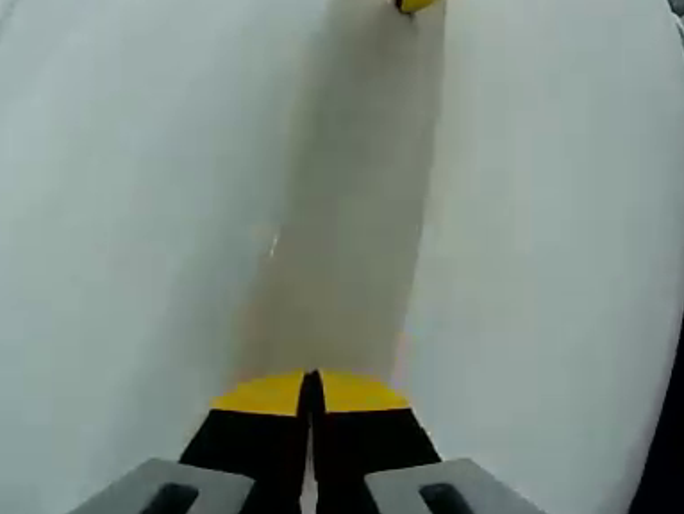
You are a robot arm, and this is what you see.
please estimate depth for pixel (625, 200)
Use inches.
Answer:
7.8 in
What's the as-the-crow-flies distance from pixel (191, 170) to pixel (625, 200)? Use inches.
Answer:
10.2 in
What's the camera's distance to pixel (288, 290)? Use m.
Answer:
0.154 m
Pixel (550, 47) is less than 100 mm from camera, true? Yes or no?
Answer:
no
